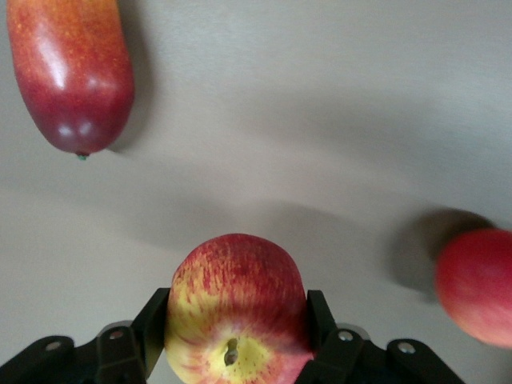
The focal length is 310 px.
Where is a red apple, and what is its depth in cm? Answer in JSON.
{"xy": [474, 268], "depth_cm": 19.6}
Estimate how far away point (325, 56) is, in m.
0.205
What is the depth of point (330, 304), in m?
0.276
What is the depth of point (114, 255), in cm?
27.9
